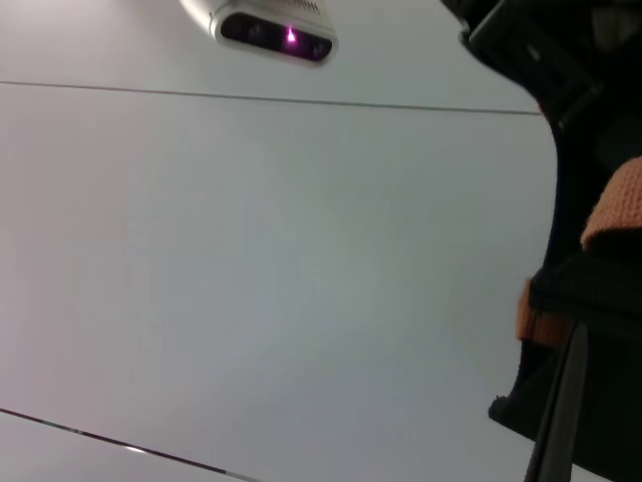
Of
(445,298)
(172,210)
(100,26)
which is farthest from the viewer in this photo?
(100,26)

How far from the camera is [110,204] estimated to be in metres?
0.644

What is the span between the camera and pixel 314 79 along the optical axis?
62.9 centimetres

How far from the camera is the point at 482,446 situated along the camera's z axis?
47.7 centimetres

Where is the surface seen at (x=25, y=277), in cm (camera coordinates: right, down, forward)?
(-29.9, 3.5, 64.0)

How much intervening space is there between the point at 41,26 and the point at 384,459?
65.9 centimetres

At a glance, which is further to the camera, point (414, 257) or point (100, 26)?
point (100, 26)

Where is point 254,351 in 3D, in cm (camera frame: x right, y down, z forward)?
(-5.4, 9.7, 54.9)

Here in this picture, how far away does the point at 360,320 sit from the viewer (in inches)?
21.01

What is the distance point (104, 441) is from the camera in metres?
0.560

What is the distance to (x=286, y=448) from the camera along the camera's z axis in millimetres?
514

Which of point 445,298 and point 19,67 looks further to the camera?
point 19,67

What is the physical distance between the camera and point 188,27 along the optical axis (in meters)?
0.701

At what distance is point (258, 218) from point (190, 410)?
0.615 ft

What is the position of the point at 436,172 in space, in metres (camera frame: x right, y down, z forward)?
(0.112, -0.066, 0.561)

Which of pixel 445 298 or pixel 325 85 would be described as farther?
pixel 325 85

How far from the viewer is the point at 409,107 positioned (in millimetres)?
593

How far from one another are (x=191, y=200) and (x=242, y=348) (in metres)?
0.165

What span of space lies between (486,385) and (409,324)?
0.077 meters

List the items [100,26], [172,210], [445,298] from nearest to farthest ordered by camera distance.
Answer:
[445,298] → [172,210] → [100,26]

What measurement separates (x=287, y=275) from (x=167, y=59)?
304 mm

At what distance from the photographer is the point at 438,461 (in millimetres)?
481

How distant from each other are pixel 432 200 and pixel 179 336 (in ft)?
0.873
